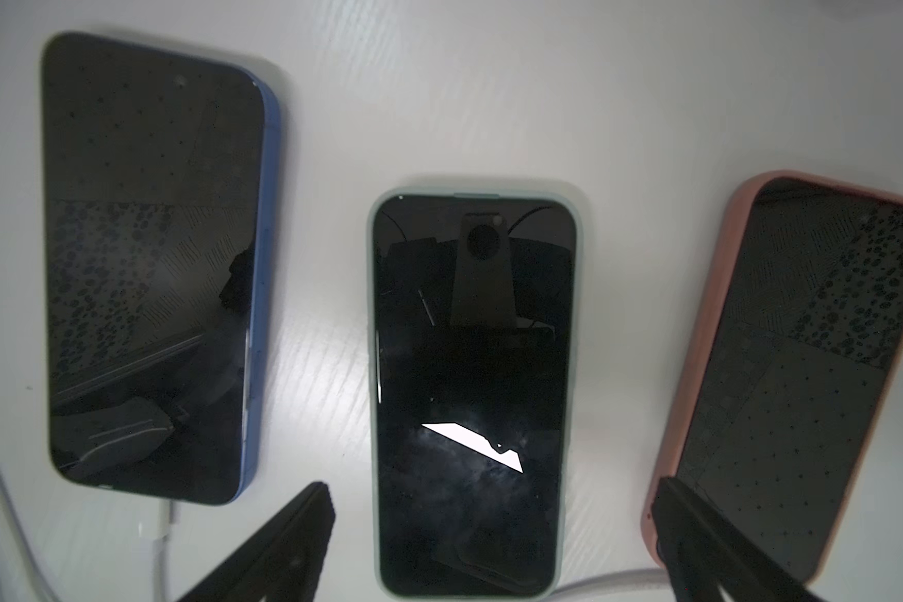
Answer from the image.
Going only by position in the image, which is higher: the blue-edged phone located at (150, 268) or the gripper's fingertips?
the blue-edged phone located at (150, 268)
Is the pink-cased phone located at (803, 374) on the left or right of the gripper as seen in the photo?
right
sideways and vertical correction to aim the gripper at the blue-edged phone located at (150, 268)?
left by 119 mm and up by 44 mm
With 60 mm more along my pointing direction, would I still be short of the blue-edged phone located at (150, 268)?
no
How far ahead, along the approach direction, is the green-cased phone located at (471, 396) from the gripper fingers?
around 38 mm
